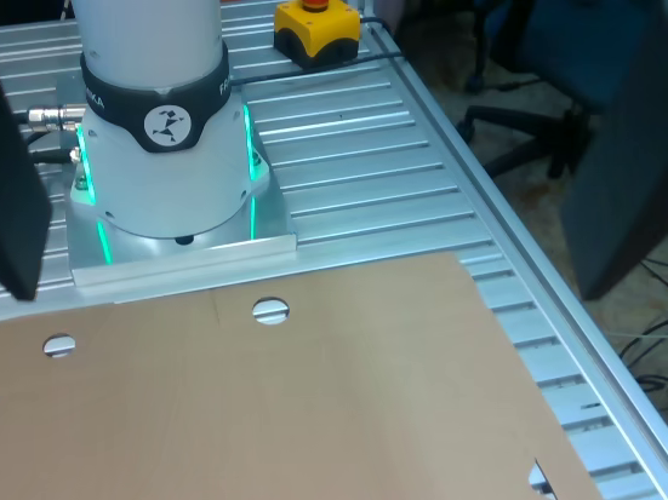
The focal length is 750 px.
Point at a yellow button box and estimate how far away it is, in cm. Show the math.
Position in the image: (317, 23)
Edge pixels: (274, 34), (359, 34)
Apparent span = 359 - 274 = 85 px
Physical span ≈ 10.5 cm
Distance = focal length * physical span / apparent span = 750 * 10.5 / 85 = 92.6 cm
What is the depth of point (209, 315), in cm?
62.7
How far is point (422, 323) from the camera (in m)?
0.624
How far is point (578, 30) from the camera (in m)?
1.633
